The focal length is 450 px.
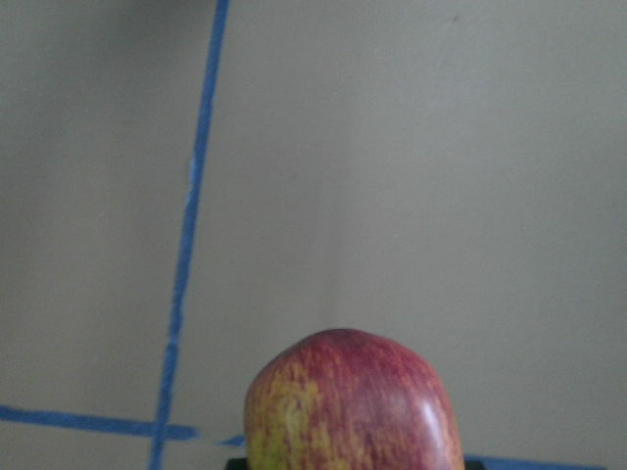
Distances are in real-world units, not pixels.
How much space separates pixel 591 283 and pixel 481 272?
0.078 m

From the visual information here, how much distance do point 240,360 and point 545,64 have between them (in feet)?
1.045

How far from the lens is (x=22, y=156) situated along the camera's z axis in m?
0.342

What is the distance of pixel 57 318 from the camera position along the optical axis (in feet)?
1.059

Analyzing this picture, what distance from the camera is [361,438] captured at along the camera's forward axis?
14.4 cm

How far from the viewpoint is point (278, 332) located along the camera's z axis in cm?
31.9

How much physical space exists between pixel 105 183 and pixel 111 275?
6.9cm

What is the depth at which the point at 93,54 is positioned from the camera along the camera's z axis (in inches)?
13.93

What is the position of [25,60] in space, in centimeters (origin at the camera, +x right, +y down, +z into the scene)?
(-22.7, -13.6, 35.4)

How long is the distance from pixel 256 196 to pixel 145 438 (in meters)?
0.184

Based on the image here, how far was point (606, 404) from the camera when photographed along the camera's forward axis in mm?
308

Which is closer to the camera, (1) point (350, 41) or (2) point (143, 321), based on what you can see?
(2) point (143, 321)

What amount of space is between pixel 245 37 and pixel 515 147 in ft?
0.733

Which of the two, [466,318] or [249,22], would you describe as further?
[249,22]

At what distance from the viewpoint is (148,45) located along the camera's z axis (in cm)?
35.4

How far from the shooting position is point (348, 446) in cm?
14.3

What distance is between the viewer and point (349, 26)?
355mm

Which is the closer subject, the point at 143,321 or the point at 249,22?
the point at 143,321

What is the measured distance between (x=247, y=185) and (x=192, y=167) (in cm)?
4.4

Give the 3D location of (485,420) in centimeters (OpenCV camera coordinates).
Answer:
(11.6, 12.7, 30.8)

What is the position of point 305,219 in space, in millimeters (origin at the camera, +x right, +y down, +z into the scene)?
(-7, -10, 332)
